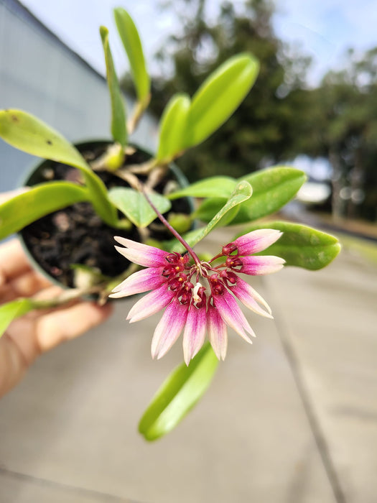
Ranking the pot rim and the flower stem by depth, the farther comes out as the pot rim.
The true width of the black plastic pot is 10.7 cm.
At its longest, the bulbophyllum lepidum flower at pixel [197, 292] measures roughly 6.3 cm.
From the image, the width of the pot rim is estimated at 9.7 cm.
The green leaf at pixel [114, 93] appears at a camera distance of 22.5 cm.
